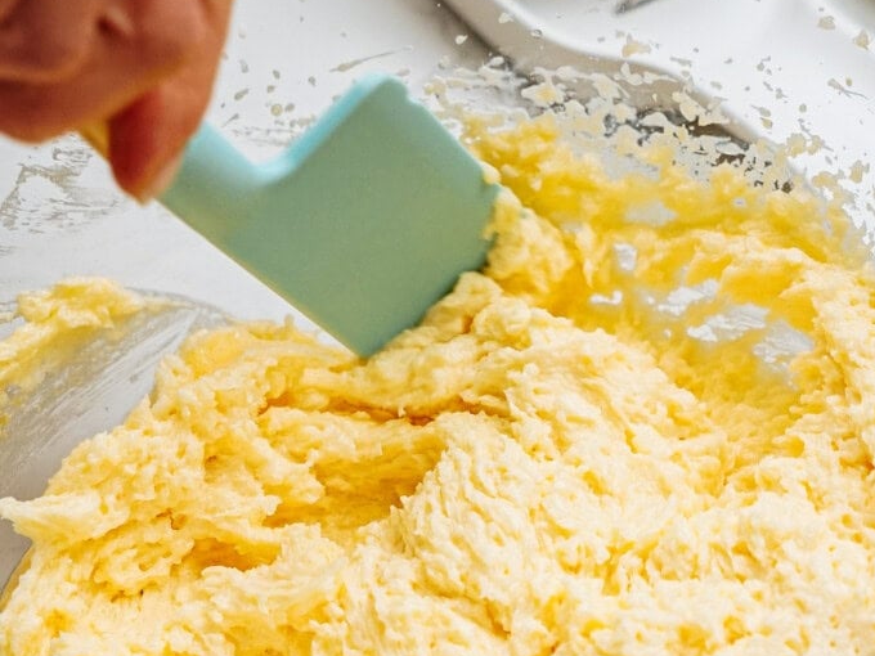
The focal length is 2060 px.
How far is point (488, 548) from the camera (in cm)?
50.6
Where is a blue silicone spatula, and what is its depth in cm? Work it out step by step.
Location: (345, 211)
Opposite edges: (90, 136), (488, 223)
Size in the image = sqrt((488 - 90)^2 + (223 - 136)^2) = 407 px
Real size ≈ 10.5 cm
Distance = focal length * real size / size in the image = 2060 * 10.5 / 407 = 53.1 cm
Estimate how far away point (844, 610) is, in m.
0.474
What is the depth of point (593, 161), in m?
0.566
